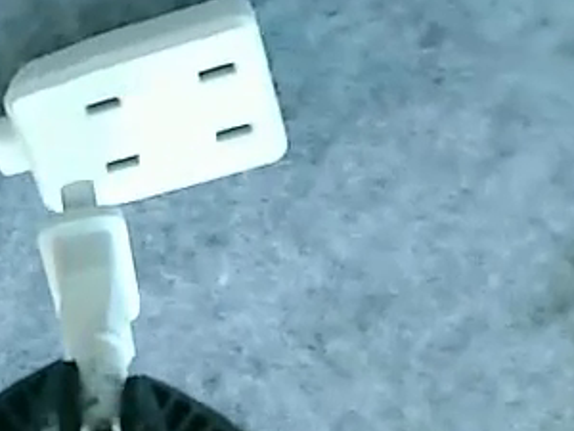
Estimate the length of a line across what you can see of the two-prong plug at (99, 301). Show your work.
Physical size ≈ 1.3 cm
Edges: (58, 312), (138, 292)
Apparent size = √((138 - 58)² + (312 - 292)²) = 82 px
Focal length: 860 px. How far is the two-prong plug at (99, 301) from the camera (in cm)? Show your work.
Depth = focal length · physical size / apparent size = 860 · 1.3 / 82 = 13.6 cm
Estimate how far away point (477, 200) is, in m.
0.191
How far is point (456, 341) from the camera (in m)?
0.209
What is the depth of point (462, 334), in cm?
20.8
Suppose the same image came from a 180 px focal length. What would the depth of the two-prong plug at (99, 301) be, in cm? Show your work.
Depth = focal length · physical size / apparent size = 180 · 1.3 / 82 = 2.9 cm
